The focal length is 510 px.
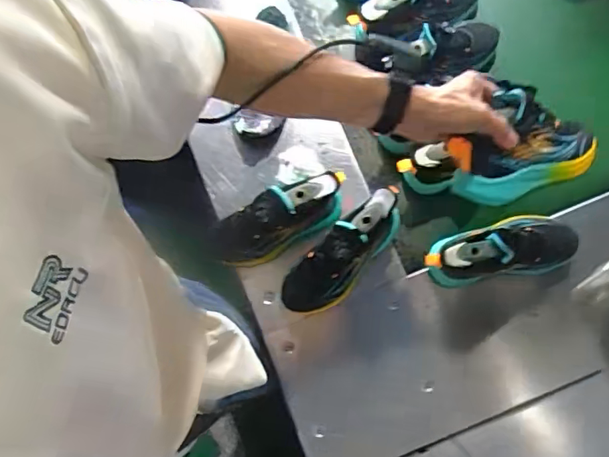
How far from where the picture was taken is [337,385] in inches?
29.42

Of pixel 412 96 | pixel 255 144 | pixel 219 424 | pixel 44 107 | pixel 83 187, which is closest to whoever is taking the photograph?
pixel 44 107

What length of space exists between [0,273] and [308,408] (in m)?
0.574

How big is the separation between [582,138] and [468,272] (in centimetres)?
22.7

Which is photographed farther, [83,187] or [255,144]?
[255,144]

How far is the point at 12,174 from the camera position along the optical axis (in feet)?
0.766

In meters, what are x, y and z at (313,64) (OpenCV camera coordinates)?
(0.009, -0.150, 0.473)

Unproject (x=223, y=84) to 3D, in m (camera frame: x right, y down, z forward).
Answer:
(-0.071, -0.128, 0.469)

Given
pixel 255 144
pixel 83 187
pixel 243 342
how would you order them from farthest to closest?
pixel 255 144 > pixel 243 342 > pixel 83 187

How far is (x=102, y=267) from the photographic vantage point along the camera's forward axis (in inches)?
12.41

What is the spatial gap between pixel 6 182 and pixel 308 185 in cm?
49.3

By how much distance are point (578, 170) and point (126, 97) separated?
0.504m

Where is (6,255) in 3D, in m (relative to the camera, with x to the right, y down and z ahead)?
(-0.132, 0.013, 0.241)

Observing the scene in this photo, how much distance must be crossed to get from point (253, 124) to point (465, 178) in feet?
1.196

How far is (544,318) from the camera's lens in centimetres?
72.7

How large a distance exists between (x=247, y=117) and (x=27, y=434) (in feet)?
1.970

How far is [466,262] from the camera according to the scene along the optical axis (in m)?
0.660

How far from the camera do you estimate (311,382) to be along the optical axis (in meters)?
0.752

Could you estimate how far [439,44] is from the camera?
75.5 cm

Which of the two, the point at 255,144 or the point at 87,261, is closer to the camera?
the point at 87,261

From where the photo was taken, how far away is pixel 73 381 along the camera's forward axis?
0.960 feet

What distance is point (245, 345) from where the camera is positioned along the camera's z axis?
571mm
